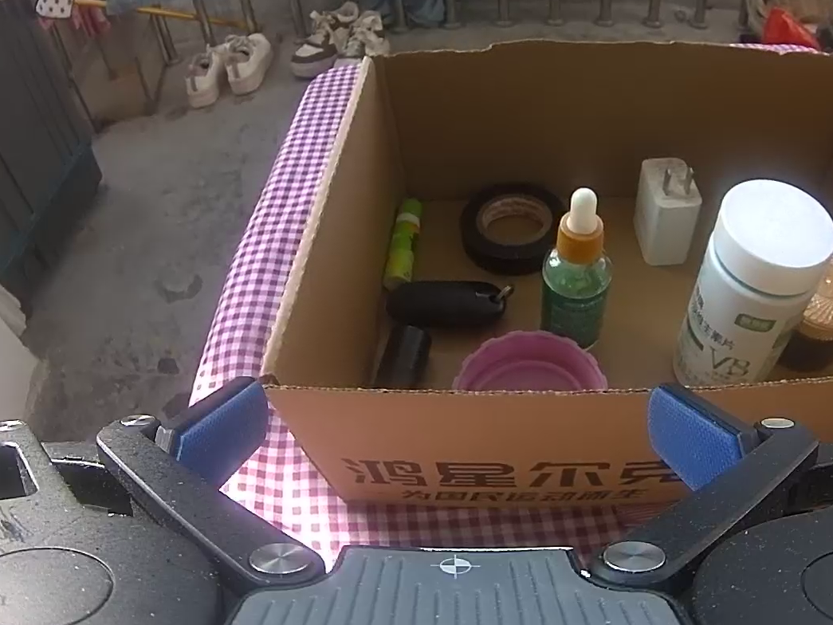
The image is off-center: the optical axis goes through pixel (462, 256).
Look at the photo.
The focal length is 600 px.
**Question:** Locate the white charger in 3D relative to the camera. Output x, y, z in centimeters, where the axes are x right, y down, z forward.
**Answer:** [11.4, -1.6, 30.9]

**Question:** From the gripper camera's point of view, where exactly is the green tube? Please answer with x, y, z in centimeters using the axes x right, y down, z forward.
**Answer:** [-3.0, 0.0, 35.2]

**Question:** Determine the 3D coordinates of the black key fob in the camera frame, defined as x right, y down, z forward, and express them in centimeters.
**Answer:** [-0.4, 3.2, 31.4]

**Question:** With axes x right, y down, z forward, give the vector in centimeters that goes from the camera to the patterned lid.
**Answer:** [18.5, 3.5, 25.2]

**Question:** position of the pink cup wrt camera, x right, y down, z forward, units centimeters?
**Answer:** [3.5, 6.2, 28.5]

